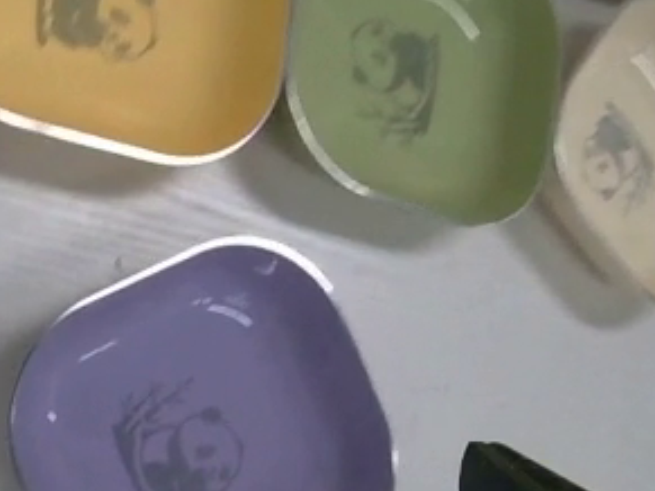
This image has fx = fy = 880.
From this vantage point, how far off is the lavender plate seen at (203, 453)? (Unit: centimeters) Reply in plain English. The lavender plate seen at (203, 453) sits 34.5 centimeters from the camera.
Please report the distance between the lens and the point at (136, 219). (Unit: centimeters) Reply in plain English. The camera sees the point at (136, 219) at a depth of 34.7 centimeters.
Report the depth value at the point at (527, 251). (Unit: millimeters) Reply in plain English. Looking through the camera, the point at (527, 251) is about 460 millimeters away.
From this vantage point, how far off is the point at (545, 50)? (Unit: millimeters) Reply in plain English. The camera sees the point at (545, 50) at a depth of 444 millimeters.
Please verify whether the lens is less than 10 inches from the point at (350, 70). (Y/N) N.
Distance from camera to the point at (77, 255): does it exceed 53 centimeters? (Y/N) N.
